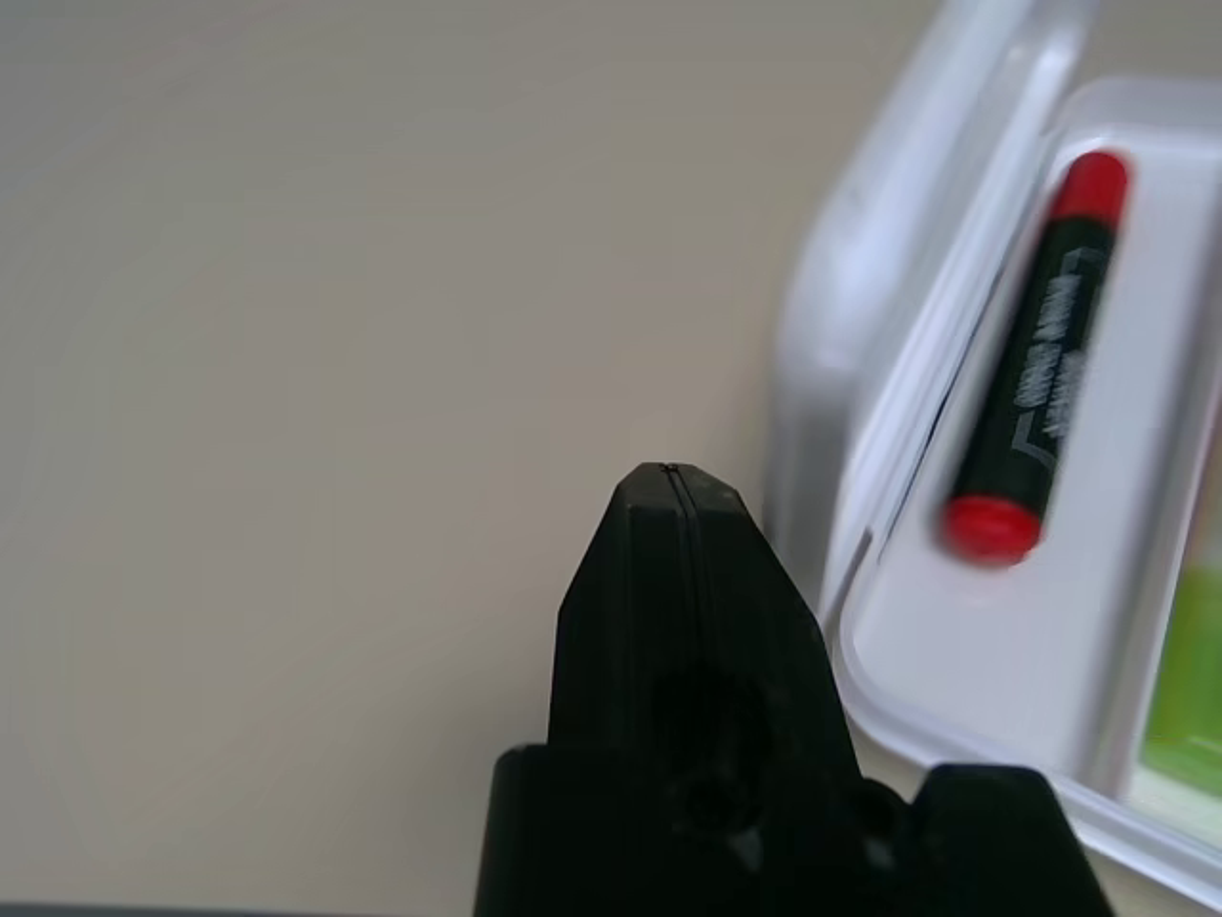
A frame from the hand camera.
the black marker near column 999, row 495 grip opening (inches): 0.7
